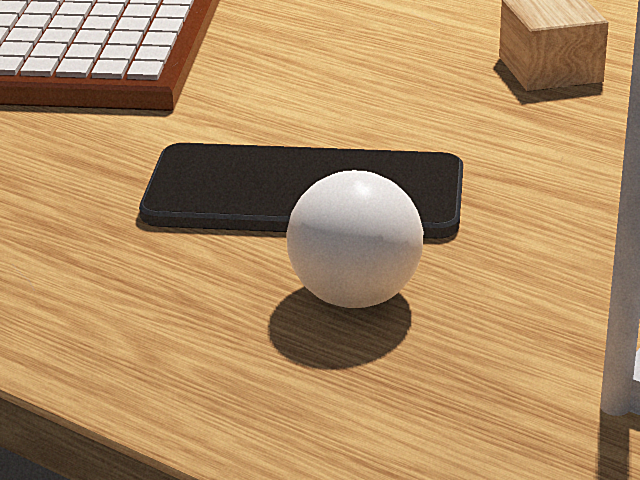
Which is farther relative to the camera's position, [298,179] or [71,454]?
[298,179]

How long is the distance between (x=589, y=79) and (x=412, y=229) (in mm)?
242

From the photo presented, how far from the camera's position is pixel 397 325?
65.0 cm

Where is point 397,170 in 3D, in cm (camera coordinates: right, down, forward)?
(3.7, -3.3, 74.7)

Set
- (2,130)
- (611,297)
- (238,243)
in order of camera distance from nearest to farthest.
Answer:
(611,297) → (238,243) → (2,130)

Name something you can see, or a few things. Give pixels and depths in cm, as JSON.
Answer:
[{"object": "ball", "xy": [354, 239], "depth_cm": 62.5}]

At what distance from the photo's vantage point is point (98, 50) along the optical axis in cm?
85.0

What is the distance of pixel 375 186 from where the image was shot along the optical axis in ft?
2.090

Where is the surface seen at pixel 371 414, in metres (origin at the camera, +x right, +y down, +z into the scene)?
(0.020, 0.066, 0.599)

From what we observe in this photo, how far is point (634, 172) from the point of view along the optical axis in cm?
54.3

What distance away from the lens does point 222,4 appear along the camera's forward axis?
945mm

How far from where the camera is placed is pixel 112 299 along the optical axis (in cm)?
67.0

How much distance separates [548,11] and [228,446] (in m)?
0.356

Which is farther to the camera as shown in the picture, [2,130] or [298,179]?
[2,130]

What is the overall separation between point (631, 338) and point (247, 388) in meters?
0.148

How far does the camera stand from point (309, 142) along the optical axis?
31.11 inches

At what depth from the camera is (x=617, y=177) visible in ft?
2.475

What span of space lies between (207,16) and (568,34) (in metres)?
0.212
